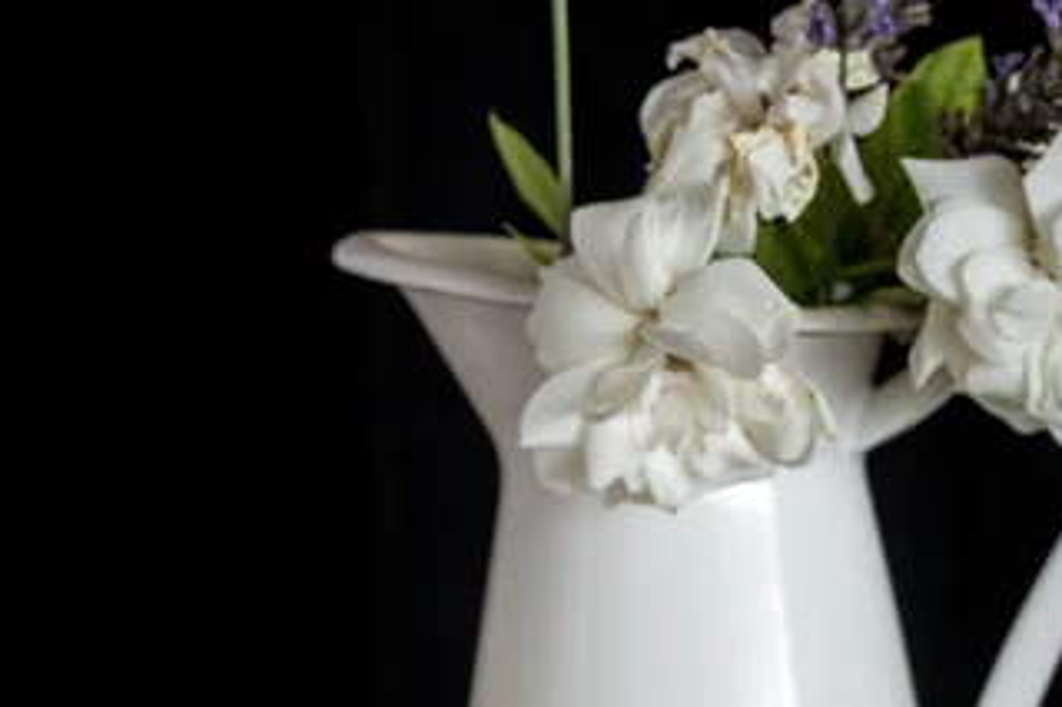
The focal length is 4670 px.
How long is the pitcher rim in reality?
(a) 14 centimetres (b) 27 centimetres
a
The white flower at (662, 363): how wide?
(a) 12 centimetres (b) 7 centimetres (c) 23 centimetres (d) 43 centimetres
b
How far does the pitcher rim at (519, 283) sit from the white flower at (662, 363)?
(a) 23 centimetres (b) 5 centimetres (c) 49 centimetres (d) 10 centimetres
b
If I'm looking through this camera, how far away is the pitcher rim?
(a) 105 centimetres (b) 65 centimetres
a
